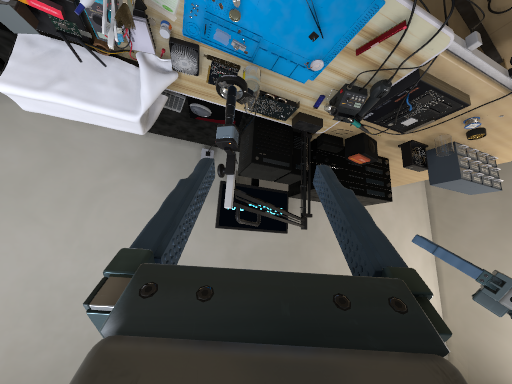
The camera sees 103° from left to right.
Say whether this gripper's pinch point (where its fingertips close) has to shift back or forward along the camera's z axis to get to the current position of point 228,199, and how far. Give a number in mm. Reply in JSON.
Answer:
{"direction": "forward", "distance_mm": 291}

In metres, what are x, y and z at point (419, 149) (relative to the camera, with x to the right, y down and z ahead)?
(0.970, -0.252, 1.215)

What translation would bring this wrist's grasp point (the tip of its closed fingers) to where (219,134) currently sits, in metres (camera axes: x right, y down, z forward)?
(-0.085, -0.106, 0.271)

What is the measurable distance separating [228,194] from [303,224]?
0.62 metres

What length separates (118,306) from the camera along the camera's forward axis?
51 millimetres

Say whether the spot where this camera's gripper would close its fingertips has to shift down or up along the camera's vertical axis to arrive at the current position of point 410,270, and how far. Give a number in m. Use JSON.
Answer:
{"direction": "down", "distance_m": 0.046}

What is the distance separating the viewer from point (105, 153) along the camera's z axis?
3.970ft

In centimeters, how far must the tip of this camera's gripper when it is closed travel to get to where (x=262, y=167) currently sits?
89.1

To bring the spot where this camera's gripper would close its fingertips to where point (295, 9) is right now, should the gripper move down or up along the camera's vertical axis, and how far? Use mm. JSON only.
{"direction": "up", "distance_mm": 444}

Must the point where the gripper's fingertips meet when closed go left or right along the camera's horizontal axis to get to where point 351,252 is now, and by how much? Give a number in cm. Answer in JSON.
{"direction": "right", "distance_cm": 3.7}

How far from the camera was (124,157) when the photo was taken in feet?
4.08

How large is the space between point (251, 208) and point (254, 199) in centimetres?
3.2

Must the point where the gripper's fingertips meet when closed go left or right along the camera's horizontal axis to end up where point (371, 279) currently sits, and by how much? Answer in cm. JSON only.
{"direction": "right", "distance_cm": 2.8}

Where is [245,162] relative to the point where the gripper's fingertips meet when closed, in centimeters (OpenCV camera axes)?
(-6.3, -14.0, 92.4)

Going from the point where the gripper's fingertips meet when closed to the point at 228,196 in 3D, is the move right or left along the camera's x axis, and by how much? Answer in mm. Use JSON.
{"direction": "left", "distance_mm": 69}

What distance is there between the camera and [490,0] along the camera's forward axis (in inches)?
42.71

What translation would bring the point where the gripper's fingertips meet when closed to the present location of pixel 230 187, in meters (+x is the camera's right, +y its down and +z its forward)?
(-0.065, 0.007, 0.297)

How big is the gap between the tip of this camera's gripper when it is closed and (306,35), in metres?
0.61

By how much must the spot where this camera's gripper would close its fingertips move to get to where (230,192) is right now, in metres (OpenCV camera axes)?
(-0.065, 0.018, 0.294)
